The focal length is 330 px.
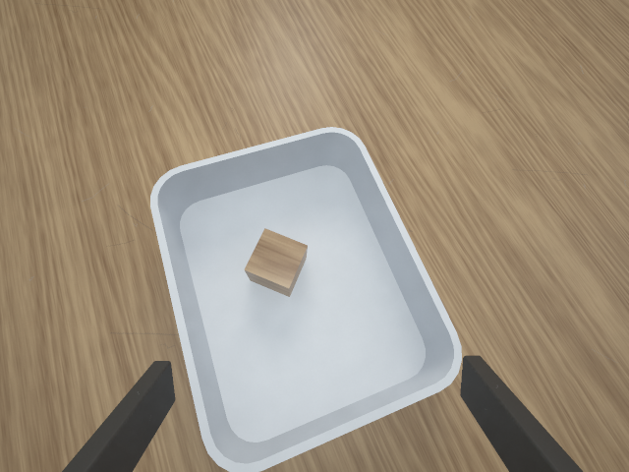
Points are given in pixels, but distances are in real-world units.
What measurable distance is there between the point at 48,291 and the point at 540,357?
0.337 m

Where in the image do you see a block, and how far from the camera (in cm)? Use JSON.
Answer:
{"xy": [276, 262], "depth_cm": 20.2}

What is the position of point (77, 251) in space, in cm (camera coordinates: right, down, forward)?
(-16.8, 1.1, 23.0)

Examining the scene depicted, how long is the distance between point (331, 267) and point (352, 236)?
1.15 inches

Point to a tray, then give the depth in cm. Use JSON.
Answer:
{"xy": [334, 317], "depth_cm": 22.2}

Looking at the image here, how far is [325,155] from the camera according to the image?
0.251 metres

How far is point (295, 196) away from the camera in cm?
25.2

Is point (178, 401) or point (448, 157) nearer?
point (178, 401)

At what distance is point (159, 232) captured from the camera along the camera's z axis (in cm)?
19.2

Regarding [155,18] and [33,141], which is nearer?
[33,141]

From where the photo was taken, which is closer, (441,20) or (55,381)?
(55,381)

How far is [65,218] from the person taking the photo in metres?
0.238

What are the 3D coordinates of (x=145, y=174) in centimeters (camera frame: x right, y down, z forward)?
(-13.1, -4.8, 25.5)

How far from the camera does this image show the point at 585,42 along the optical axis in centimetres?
33.7

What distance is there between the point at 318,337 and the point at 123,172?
0.195 meters

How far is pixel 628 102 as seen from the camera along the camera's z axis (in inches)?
12.25

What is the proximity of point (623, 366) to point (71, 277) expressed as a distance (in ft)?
1.261

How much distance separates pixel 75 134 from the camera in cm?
26.4

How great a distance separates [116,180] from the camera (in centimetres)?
25.1
